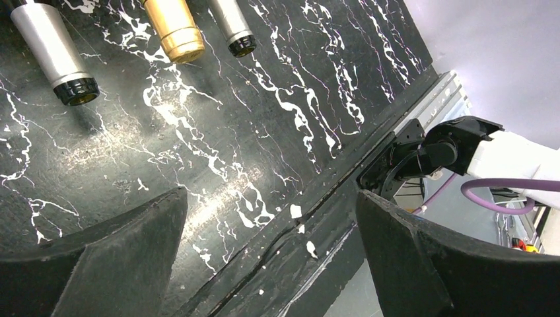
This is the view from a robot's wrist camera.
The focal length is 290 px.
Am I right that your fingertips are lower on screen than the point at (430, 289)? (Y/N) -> N
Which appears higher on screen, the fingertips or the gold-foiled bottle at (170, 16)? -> the gold-foiled bottle at (170, 16)
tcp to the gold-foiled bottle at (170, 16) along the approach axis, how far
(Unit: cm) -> 11.8 centimetres
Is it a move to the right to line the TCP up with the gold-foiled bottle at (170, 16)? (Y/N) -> N
